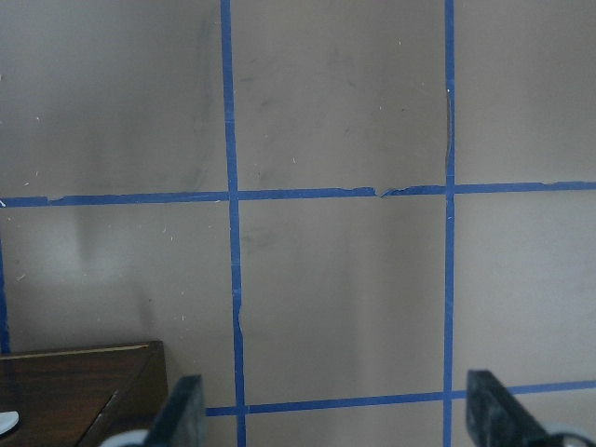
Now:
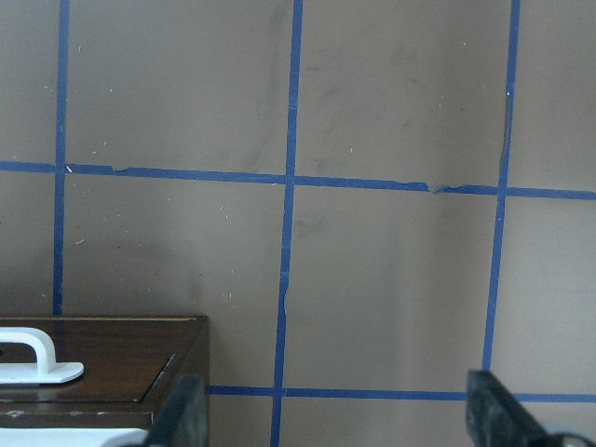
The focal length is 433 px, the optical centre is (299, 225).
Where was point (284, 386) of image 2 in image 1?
[247, 404]
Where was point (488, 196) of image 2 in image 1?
[436, 196]
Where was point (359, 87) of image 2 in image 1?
[296, 95]
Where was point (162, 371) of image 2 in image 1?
[101, 413]
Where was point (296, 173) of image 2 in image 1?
[239, 188]
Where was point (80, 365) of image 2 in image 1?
[15, 414]
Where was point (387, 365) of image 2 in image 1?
[349, 373]
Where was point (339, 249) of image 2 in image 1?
[290, 261]
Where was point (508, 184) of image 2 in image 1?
[456, 182]
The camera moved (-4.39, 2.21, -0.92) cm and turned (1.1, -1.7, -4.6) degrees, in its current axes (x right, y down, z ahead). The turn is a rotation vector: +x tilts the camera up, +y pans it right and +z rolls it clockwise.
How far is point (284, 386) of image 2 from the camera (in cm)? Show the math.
In image 1: (247, 404)
Lens distortion: small
Corrected for the turn = (247, 404) rotated by (-1.1, 1.7, 4.6) degrees = (245, 409)
Disparity in x = 245 - 284 = -39 px
Pixels from centre = 245 - 299 = -54 px
Depth = (focal length × move right - pixels from centre × move ahead) / disparity = (433 × (-4.39) - (-54) × (-0.92)) / (-39) = (-1900.87 - 49.68) / (-39) = -1950.55 / (-39) = 50.0 cm
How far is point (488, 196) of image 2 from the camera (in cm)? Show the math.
In image 1: (436, 196)
Lens distortion: small
Corrected for the turn = (436, 196) rotated by (-1.1, 1.7, 4.6) degrees = (452, 216)
Disparity in x = 452 - 488 = -36 px
Pixels from centre = 452 - 299 = 153 px
Depth = (focal length × move right - pixels from centre × move ahead) / disparity = (433 × (-4.39) - 153 × (-0.92)) / (-36) = (-1900.87 - (-140.76)) / (-36) = -1760.11 / (-36) = 48.9 cm
